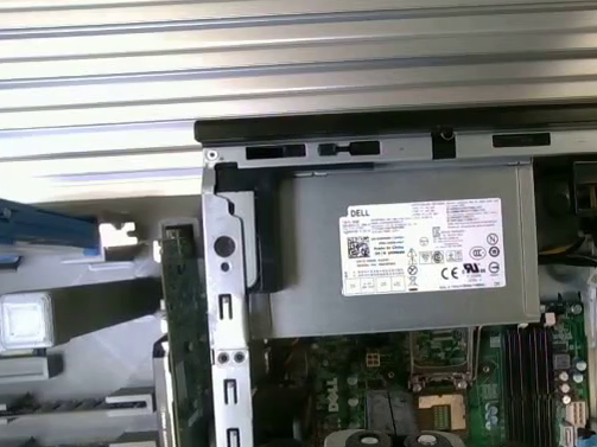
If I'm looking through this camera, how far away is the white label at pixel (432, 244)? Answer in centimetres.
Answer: Depth: 22.3 cm.
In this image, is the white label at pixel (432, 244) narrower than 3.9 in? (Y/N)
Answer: Y
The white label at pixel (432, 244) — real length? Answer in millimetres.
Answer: I make the white label at pixel (432, 244) about 77 mm.
